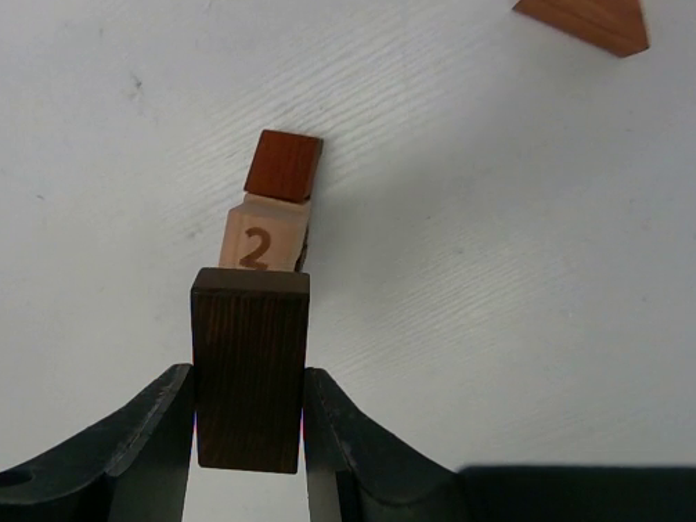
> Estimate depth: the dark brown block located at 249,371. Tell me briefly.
The dark brown block located at 249,371 sits 14 centimetres from the camera.
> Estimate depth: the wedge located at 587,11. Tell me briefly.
The wedge located at 587,11 sits 24 centimetres from the camera.
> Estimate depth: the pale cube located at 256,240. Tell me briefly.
The pale cube located at 256,240 sits 23 centimetres from the camera.
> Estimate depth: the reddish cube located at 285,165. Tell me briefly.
The reddish cube located at 285,165 sits 26 centimetres from the camera.
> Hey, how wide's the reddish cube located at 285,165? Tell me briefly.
The span of the reddish cube located at 285,165 from edge to edge is 3 centimetres.
